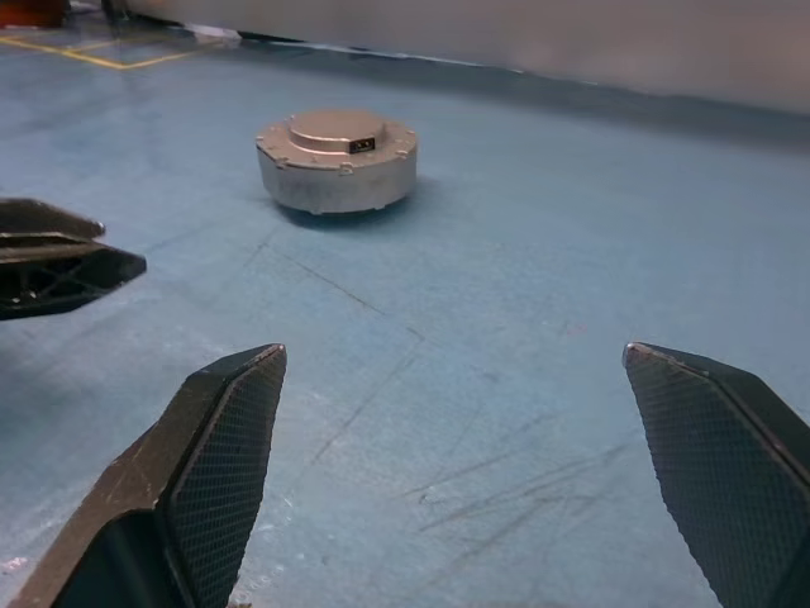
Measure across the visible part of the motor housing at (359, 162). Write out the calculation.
True size ≈ 9.7 cm
Edge pixels: (258, 162), (417, 162)
Size in pixels = 417 - 258 = 159 px
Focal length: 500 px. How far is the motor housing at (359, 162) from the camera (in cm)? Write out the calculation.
Depth = focal length * true size / size in pixels = 500 * 9.7 / 159 = 30.5 cm
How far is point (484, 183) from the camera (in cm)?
36.1
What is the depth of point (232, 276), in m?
0.27
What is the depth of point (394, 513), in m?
0.15
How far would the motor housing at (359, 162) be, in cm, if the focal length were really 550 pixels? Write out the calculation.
Depth = focal length * true size / size in pixels = 550 * 9.7 / 159 = 33.6 cm
